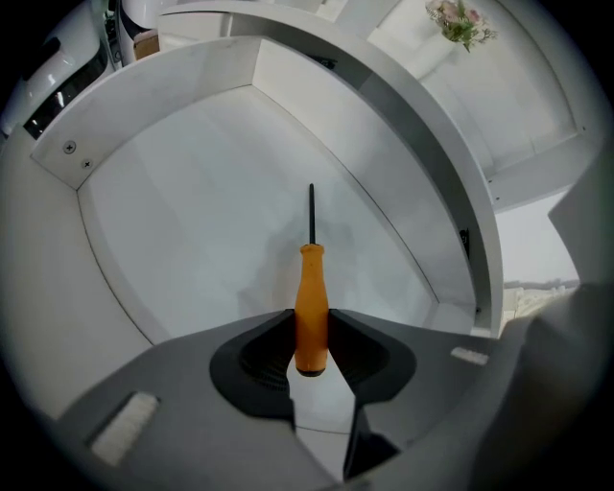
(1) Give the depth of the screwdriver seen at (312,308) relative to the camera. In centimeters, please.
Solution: 9.5 cm
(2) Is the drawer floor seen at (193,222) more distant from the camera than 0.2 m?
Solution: no
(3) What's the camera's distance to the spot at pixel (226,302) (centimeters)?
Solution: 11.9 cm
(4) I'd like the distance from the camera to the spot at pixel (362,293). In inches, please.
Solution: 6.8 in
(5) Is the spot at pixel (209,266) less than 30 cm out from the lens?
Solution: yes
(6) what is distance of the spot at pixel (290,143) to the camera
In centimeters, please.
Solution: 16.7 cm
